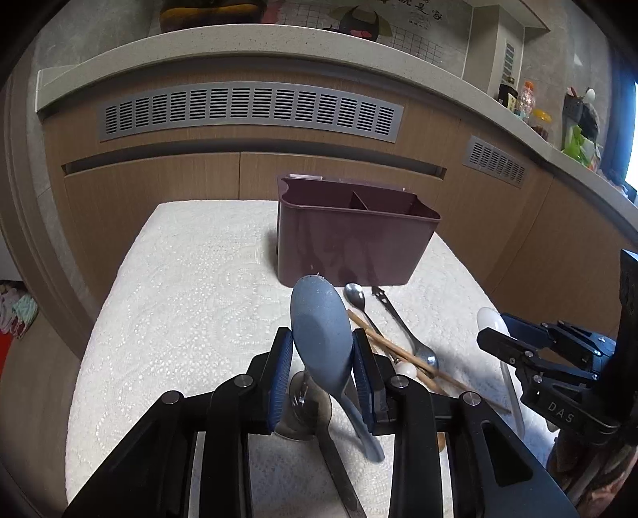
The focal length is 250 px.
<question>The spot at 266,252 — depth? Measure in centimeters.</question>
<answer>32.6</answer>
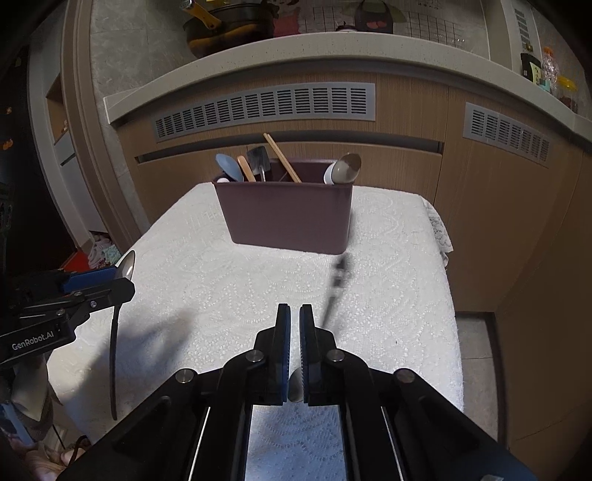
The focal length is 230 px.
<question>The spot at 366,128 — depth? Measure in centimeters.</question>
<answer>39.3</answer>
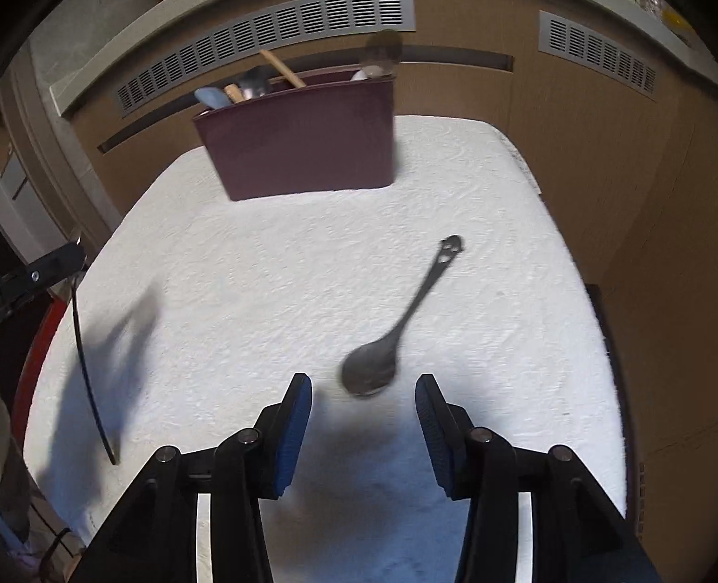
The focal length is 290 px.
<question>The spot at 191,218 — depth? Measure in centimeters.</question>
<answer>27.1</answer>
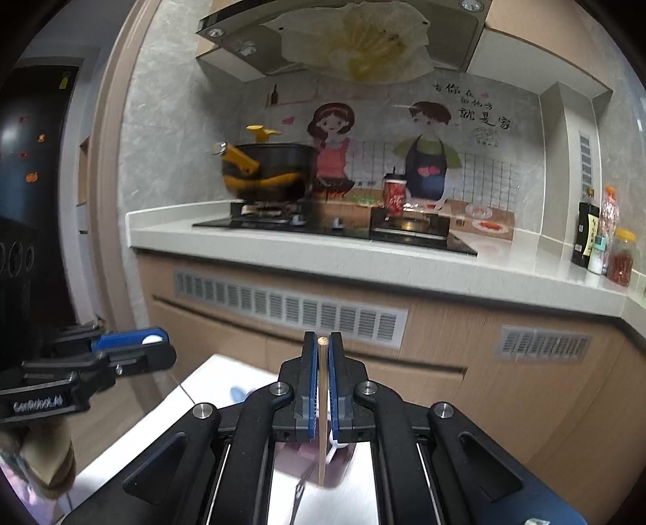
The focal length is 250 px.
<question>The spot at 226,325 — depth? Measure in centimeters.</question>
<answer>59.0</answer>
